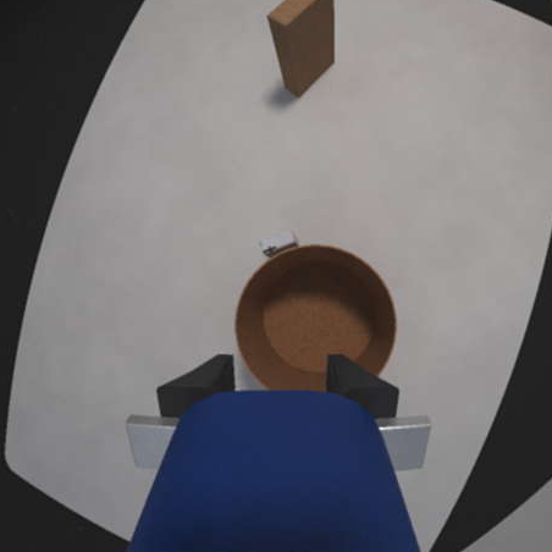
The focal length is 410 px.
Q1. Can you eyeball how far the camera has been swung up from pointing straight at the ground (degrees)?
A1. 8

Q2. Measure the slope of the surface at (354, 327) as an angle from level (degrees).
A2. 0

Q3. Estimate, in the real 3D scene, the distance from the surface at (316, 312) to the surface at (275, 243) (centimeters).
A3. 8

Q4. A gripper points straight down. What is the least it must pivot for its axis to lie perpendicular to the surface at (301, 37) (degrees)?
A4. 90

